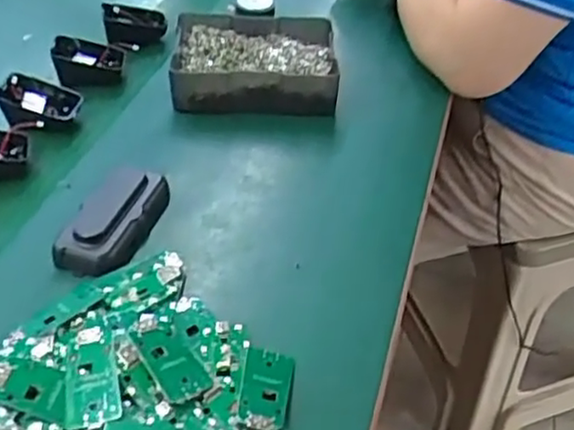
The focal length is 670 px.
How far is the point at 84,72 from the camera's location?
68.3cm

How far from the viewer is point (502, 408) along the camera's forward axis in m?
1.078

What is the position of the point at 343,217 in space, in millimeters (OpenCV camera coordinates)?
(49, 2, 568)

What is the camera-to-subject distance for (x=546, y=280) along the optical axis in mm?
911

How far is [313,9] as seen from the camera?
93.1cm

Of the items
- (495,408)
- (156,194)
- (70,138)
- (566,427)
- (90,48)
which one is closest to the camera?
(156,194)

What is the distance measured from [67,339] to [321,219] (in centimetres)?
22.2

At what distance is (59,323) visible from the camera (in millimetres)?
452

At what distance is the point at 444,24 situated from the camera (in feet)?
2.167

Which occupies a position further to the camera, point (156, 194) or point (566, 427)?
point (566, 427)

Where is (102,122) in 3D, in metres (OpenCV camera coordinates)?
(-0.176, -0.088, 0.652)

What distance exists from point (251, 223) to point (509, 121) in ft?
1.345

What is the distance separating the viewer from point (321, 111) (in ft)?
2.162

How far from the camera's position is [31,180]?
59.9 centimetres

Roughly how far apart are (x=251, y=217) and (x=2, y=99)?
0.848ft

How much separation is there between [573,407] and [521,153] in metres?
0.559

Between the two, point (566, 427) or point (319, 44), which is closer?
point (319, 44)

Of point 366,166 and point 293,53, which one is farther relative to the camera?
point 293,53

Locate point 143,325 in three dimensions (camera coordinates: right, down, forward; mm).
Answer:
(-93, 72, 439)

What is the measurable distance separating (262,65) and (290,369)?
1.173ft

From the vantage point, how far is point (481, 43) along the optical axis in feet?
2.192

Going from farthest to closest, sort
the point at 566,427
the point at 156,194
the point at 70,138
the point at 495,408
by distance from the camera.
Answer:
the point at 566,427, the point at 495,408, the point at 70,138, the point at 156,194

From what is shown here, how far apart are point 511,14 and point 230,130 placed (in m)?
0.302
